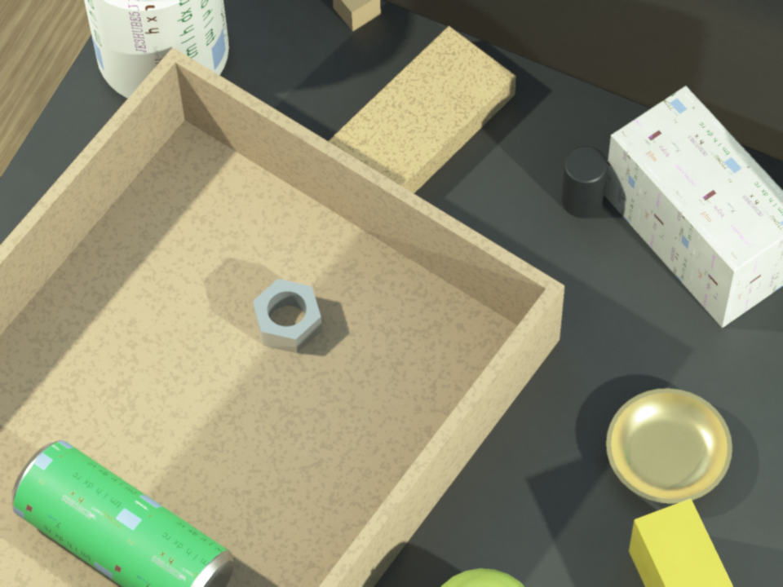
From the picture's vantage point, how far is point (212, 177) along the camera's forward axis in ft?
5.747

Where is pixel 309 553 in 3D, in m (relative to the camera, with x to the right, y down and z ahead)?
(-0.050, 0.158, 1.631)

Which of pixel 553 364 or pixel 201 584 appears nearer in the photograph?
pixel 201 584

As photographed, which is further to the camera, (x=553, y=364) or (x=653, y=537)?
(x=553, y=364)

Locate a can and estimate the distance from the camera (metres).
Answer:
(114, 523), 1.585 metres

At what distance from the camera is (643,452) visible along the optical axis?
65.24 inches

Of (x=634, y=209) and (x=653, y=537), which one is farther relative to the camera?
(x=634, y=209)

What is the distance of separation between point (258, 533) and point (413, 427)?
119mm

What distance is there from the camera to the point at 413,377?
1684 millimetres

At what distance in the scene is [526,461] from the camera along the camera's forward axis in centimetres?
166.0

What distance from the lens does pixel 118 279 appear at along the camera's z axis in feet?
5.638

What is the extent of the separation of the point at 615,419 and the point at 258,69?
0.350 m

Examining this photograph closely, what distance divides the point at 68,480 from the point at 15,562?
7.2 centimetres

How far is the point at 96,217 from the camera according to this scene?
173.3 centimetres

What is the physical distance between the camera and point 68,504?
159.3 centimetres

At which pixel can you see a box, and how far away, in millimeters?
[700, 204], 1651 millimeters

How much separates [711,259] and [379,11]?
0.309m

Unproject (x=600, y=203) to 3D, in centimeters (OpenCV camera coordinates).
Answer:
(13.5, -5.8, 173.1)

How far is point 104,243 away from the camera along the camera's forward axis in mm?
1731
